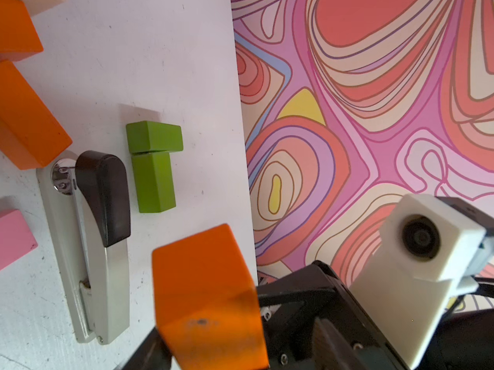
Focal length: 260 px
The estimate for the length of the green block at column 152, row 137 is 0.063 m.
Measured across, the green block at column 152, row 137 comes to 0.030 m.
